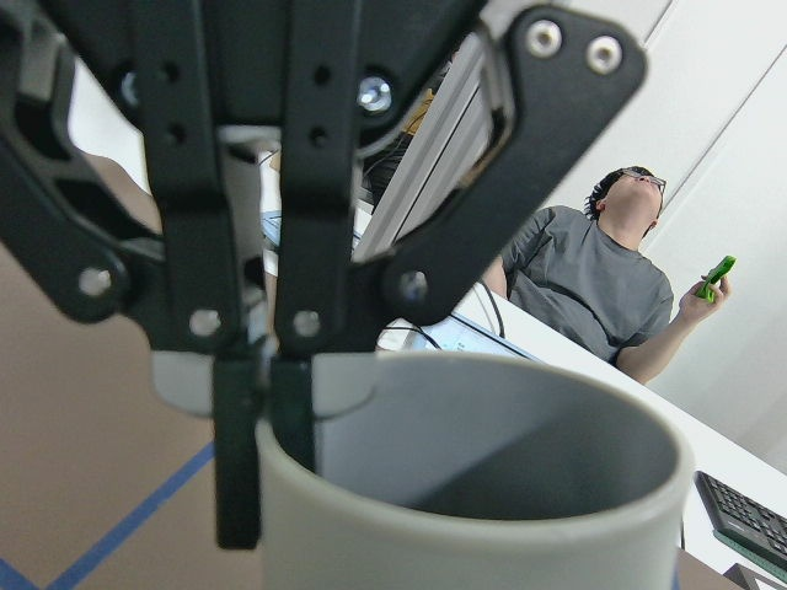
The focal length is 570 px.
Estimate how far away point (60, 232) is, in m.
0.10
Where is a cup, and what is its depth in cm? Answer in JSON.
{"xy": [485, 472], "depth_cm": 16.0}
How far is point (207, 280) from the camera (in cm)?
10.3
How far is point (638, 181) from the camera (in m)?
1.58
